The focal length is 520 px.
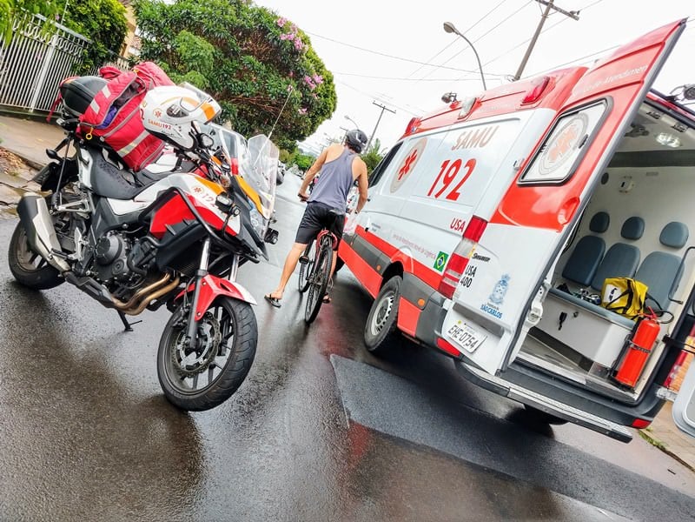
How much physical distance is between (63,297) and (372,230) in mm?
3515

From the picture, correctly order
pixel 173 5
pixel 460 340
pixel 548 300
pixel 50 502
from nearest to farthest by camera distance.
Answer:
pixel 50 502 < pixel 460 340 < pixel 548 300 < pixel 173 5

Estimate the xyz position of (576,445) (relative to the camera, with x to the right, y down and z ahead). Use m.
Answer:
(2.10, 1.69, 4.78)

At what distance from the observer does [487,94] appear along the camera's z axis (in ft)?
15.9

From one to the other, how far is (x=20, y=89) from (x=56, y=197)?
7504mm

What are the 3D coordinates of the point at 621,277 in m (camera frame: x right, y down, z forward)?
(2.78, 0.17, 5.28)

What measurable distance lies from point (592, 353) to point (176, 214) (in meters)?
3.76

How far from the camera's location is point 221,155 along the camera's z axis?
3.24 m

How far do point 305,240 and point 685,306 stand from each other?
3.41 m

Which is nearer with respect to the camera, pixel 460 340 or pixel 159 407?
pixel 159 407

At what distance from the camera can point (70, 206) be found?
11.7 ft

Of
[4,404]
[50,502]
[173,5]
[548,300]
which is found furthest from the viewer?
[173,5]

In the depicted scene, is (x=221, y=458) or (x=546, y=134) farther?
(x=546, y=134)

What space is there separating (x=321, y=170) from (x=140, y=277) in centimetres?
282

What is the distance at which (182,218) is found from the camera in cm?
303

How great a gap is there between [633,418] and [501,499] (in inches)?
50.1

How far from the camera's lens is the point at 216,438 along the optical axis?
2791mm

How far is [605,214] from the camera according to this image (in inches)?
246

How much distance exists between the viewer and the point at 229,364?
106 inches

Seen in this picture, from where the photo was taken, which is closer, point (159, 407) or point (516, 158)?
point (159, 407)

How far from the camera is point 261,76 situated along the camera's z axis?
15.5 metres

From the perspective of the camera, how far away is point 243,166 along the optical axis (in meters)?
3.34

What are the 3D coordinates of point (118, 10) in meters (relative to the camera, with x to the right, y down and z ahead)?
(-5.48, -5.98, 12.48)
